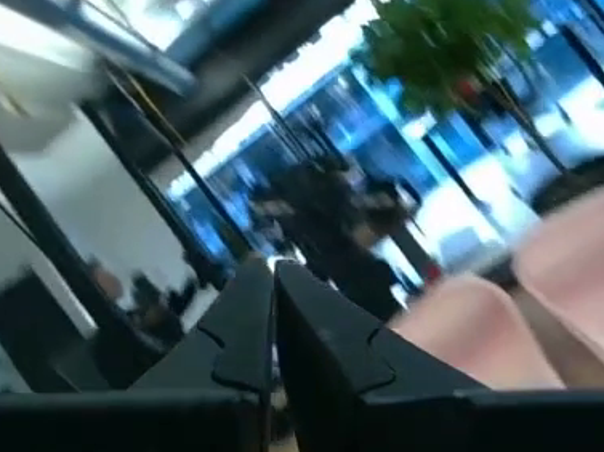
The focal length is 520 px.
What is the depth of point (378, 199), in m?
0.642
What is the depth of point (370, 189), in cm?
64.9
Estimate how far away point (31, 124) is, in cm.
351.6
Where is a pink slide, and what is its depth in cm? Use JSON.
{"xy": [465, 322], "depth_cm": 31.4}
